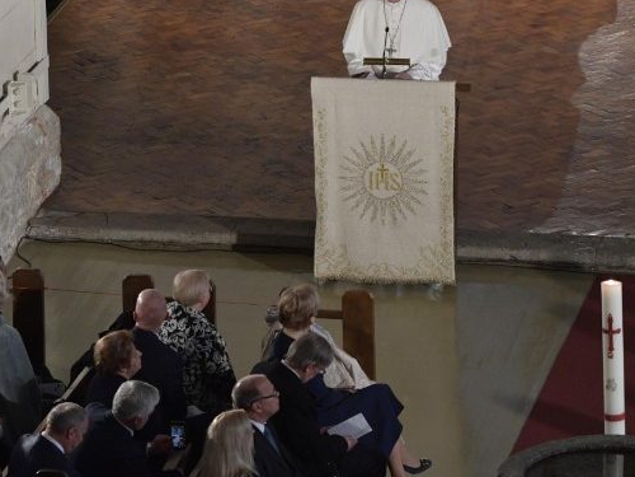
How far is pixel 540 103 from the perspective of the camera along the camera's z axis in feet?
88.4

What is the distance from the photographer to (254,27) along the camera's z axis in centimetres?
3034

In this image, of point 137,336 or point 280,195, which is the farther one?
point 280,195

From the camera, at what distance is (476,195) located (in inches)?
945

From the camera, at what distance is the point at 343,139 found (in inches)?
831

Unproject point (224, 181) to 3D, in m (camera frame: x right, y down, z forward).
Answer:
(-0.59, -0.36, 24.70)

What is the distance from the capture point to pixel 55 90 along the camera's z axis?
27694mm

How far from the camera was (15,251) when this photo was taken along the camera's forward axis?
22881 millimetres

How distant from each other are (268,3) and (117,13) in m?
1.24

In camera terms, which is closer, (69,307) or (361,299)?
(361,299)

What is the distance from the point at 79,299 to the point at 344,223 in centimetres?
153

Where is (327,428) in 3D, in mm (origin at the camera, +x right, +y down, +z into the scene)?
(39, 782, 16203)

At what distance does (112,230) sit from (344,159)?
8.10 ft

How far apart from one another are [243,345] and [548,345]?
1583 mm

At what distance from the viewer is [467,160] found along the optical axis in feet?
82.4

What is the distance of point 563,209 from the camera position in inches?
922

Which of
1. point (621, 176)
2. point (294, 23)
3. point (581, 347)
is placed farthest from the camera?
point (294, 23)

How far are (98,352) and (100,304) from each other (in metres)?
5.92

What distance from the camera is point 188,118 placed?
87.8 ft

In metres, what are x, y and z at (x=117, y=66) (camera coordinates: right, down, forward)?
(-1.47, -1.26, 28.73)

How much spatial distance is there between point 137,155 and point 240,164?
785mm

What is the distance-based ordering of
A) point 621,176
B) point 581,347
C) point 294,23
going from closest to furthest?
1. point 581,347
2. point 621,176
3. point 294,23

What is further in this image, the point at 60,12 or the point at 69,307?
the point at 60,12
